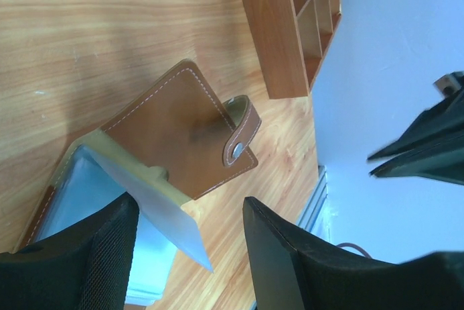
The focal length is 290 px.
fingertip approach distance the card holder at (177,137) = 1.5 in
